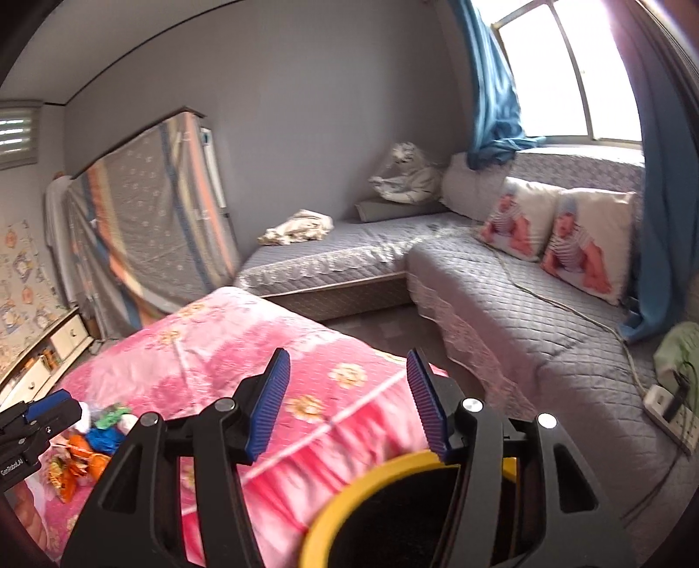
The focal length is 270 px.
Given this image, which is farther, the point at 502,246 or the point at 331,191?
the point at 331,191

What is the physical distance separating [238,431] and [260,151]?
236.0 cm

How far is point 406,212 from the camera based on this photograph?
1.993m

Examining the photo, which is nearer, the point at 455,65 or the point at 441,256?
the point at 441,256

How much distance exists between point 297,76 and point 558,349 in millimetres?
2511

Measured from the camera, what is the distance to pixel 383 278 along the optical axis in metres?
1.425

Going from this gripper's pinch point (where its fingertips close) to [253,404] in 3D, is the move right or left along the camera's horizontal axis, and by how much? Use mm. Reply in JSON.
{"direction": "left", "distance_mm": 33}

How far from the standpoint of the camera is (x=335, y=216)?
7.422ft

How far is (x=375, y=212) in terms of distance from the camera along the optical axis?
2011 mm

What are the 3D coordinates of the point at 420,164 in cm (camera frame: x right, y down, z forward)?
(56.9, -95.2, 195.3)

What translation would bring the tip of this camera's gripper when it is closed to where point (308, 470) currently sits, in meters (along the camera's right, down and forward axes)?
(-0.046, 0.167, 0.110)

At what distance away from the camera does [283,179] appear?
2.106m

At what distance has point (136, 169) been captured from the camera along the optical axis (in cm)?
141.8

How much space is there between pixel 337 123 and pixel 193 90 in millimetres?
1415

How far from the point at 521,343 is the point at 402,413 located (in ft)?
1.316

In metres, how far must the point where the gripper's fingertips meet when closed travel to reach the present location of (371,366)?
0.270

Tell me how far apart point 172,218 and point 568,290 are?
7.447 feet

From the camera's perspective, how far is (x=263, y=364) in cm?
41.5

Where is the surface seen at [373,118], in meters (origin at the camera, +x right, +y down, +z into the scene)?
(0.210, -1.428, 1.997)

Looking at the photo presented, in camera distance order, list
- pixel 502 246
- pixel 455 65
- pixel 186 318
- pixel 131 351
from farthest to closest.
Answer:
1. pixel 455 65
2. pixel 502 246
3. pixel 186 318
4. pixel 131 351

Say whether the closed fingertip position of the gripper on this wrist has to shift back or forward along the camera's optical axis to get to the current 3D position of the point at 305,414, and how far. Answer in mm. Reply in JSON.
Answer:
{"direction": "forward", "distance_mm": 171}

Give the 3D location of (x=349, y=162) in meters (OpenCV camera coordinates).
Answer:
(0.002, -1.027, 2.122)

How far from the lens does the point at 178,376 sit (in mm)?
418

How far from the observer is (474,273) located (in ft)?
2.890

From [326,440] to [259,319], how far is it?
35.5 cm

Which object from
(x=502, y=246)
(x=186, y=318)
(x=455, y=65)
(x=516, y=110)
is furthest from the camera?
(x=455, y=65)
